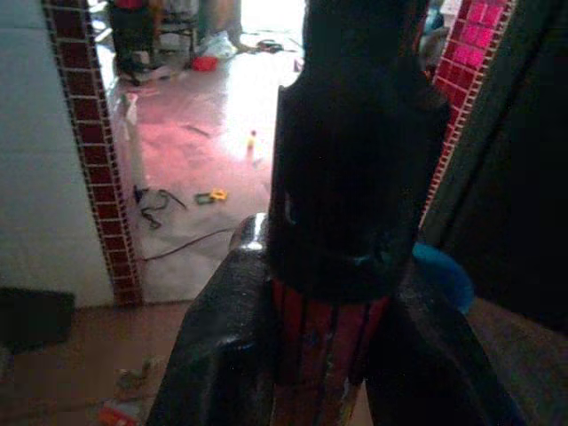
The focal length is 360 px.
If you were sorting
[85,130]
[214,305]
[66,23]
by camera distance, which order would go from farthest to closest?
[85,130], [66,23], [214,305]

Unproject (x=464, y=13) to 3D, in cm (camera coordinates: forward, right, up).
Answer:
(96.8, 47.8, 53.4)

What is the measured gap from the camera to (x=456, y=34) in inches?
39.43

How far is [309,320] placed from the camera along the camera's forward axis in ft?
0.207

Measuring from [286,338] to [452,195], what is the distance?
118.0cm

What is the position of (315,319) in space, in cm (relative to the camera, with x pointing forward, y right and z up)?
(6.3, 0.5, -1.9)

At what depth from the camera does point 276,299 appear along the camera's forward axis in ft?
0.215

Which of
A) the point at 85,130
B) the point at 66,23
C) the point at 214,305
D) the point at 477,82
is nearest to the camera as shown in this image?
the point at 214,305

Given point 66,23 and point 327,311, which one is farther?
point 66,23

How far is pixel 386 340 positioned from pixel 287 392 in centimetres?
2.5

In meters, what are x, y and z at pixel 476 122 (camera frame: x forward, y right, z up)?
(0.973, 0.511, 0.244)

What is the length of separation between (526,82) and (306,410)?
1090 millimetres

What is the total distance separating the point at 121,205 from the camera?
87.6 cm

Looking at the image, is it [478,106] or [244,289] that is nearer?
[244,289]

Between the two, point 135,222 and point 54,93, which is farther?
point 135,222

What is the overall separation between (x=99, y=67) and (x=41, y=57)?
96 millimetres

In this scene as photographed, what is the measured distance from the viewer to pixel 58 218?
86.6cm

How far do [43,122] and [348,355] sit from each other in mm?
858

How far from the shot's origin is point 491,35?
88.8 cm

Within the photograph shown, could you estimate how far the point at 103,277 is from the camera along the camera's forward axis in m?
1.002

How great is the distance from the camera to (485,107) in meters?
0.951

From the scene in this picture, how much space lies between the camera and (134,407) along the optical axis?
0.862m

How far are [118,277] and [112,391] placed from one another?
0.948 feet
